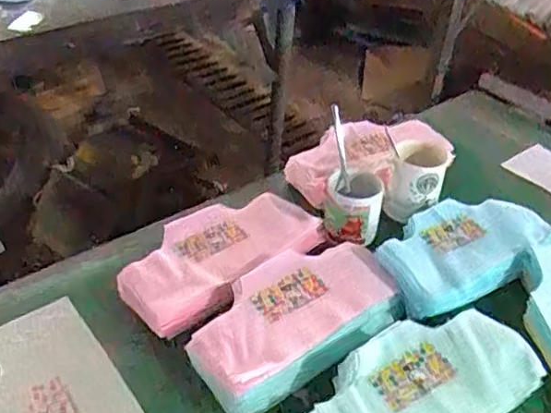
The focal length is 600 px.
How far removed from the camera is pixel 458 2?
6.283 feet

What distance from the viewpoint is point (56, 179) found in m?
1.901

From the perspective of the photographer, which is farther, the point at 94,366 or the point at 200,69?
the point at 200,69

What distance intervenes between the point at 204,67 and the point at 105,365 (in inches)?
86.39

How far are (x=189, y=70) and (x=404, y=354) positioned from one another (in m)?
2.269

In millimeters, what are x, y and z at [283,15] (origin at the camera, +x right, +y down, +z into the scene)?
(25, -583, 1831)

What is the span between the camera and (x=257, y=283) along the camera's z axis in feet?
2.588

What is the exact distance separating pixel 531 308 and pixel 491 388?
0.530 feet

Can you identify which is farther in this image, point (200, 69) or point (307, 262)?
point (200, 69)

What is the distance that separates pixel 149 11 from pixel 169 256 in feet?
3.296

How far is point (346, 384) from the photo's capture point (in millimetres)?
667

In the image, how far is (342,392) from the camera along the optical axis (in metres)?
0.659

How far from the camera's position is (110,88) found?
257.5 centimetres

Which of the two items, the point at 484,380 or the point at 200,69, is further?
the point at 200,69

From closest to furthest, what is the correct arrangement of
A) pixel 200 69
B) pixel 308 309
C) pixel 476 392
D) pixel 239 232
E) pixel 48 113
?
pixel 476 392 → pixel 308 309 → pixel 239 232 → pixel 48 113 → pixel 200 69

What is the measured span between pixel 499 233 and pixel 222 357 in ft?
1.481

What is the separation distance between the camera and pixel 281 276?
31.65 inches

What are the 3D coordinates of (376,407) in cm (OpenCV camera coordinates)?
(10.9, 21.8, 64.8)

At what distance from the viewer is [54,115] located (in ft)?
7.898

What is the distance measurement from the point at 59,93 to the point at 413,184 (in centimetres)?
180.8

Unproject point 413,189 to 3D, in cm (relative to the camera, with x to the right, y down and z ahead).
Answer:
(21.2, -2.5, 91.7)

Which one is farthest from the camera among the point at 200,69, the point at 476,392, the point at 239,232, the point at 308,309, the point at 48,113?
the point at 200,69

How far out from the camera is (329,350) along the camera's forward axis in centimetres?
73.3
